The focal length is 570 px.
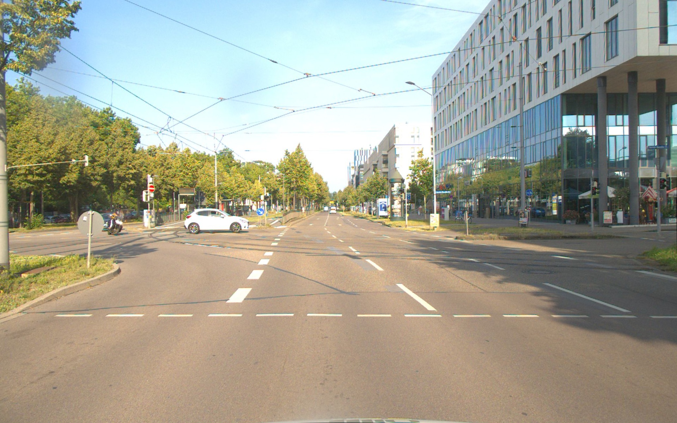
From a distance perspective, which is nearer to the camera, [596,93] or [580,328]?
[580,328]

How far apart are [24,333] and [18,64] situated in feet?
18.3

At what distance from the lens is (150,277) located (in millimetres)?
12430

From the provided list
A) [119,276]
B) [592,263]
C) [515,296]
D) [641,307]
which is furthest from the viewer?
[592,263]

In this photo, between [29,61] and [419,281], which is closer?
[29,61]

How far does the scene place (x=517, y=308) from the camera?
8.53m

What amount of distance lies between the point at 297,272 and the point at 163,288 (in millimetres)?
3476

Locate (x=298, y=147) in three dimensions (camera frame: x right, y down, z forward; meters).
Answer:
(-6.09, -7.57, 75.23)

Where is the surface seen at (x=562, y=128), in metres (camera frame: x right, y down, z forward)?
(18.81, -6.57, 49.11)

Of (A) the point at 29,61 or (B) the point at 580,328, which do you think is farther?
(A) the point at 29,61

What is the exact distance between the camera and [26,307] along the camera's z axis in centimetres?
844

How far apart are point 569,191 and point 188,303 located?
48.2 meters

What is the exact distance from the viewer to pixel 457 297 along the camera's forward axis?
31.7 ft

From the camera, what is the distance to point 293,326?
738 centimetres

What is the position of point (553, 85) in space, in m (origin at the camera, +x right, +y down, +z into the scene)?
(18.63, -10.42, 50.65)

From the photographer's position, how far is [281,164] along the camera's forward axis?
64.5 metres

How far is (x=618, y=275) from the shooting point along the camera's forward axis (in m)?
12.3

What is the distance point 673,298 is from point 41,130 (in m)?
57.2

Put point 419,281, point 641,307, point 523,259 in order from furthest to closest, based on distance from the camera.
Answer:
point 523,259 → point 419,281 → point 641,307

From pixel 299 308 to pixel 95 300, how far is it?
3566 mm

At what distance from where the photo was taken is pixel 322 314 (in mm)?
8062

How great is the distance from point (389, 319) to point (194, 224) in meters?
29.5

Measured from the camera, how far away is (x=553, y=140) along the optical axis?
165 ft
